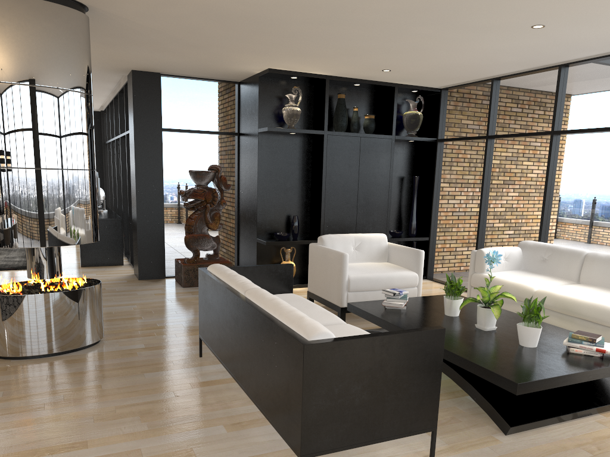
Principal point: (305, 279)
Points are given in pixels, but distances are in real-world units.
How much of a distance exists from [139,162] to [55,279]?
285 cm

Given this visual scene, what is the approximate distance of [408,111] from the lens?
7.41 meters

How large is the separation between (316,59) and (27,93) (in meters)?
3.09

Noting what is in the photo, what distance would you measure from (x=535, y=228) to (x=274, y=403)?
454cm

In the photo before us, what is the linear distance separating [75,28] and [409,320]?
3442 mm

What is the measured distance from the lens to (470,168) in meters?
7.02

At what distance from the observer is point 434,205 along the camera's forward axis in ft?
25.2

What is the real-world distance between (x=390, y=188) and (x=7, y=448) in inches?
226

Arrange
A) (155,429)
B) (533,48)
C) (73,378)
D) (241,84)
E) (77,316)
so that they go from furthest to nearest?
(241,84)
(533,48)
(77,316)
(73,378)
(155,429)

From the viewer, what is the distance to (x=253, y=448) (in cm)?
293

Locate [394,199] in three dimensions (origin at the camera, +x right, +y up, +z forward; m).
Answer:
(1.33, 1.19, 7.81)

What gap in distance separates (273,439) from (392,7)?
3.17 meters

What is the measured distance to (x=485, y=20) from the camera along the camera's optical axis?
163 inches

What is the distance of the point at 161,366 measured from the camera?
4108mm

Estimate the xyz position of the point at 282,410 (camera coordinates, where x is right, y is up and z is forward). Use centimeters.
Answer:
(-12, -67, 268)

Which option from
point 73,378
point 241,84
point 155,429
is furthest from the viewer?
point 241,84

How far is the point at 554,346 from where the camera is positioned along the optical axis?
3771 mm

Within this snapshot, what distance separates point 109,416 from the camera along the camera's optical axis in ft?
10.7

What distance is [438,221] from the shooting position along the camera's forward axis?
25.1 feet

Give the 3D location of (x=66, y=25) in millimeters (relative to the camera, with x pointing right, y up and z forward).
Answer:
(-1772, 1881, 3906)

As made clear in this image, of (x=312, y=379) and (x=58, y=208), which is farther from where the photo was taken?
(x=58, y=208)

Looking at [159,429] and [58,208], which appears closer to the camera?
[159,429]

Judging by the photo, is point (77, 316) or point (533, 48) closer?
point (77, 316)
